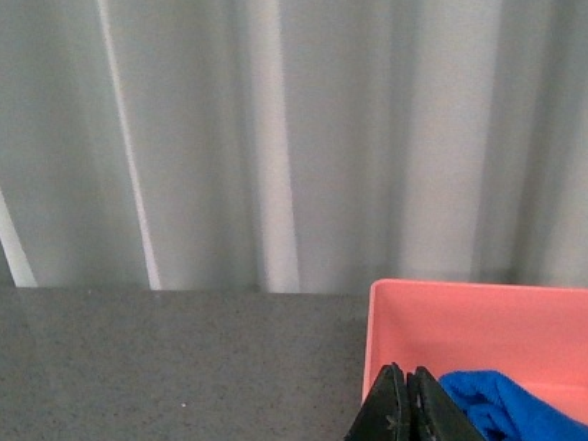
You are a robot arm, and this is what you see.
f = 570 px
What is the direct line distance between the spot at (20, 236) and the spot at (117, 387)?
A) 117 millimetres B) 81 millimetres C) 169 millimetres D) 244 millimetres
D
How far back from the lens is the spot at (525, 331)?
A) 979 millimetres B) 240 millimetres C) 485 millimetres
C
The spot at (557, 425) — depth?
A) 181 millimetres B) 376 millimetres C) 42 millimetres D) 87 millimetres
B
How far away does the spot at (117, 387) sit from the point where this was shot?
A) 541 millimetres B) 341 millimetres
A
which of the spot at (217, 33) and the spot at (147, 425) does the camera see from farther away
A) the spot at (217, 33) B) the spot at (147, 425)
A
How far does the spot at (20, 236) lie from the point of view of this shot?
A) 1183 millimetres B) 391 millimetres C) 680 millimetres D) 2057 millimetres
C
Quick one: depth of the spot at (559, 118)?
A) 1096 millimetres B) 2149 millimetres C) 558 millimetres
C
